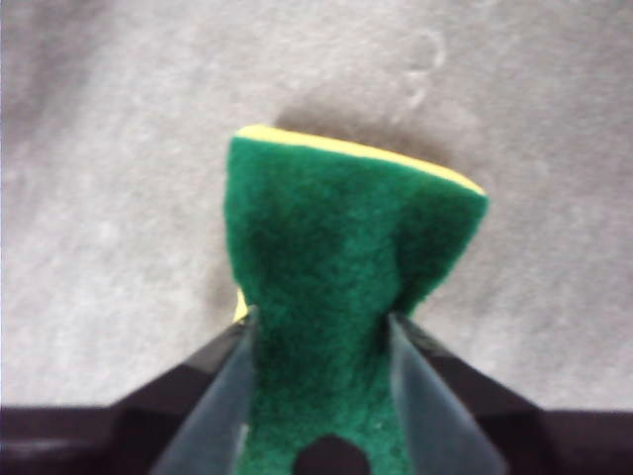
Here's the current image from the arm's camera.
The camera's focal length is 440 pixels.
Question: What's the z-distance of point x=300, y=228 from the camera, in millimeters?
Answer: 118 millimeters

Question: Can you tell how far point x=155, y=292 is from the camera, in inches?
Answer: 6.0 inches

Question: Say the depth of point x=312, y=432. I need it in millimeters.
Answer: 129 millimeters

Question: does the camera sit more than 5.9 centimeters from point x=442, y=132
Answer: yes

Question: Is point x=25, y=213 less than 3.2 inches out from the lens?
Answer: no

